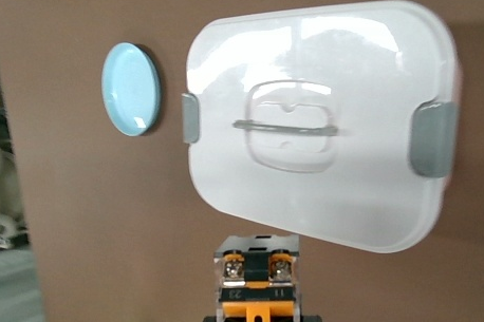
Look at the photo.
Range to the white lidded box at (x=317, y=145)?
A) 1.97m B) 0.20m C) 0.93m D) 0.44m
Answer: D
How wide is the white lidded box at (x=317, y=145), so I know how far to open the claw?
A) 0.07m B) 0.13m C) 0.24m D) 0.04m
Answer: C
Say the depth of the orange switch at (x=259, y=292).
A) 0.07m B) 0.01m C) 0.03m D) 0.14m
Answer: D
Distance, the orange switch at (x=259, y=292) to the white lidded box at (x=317, y=145)?
A) 0.73m B) 0.20m C) 0.31m D) 0.48m
Answer: C
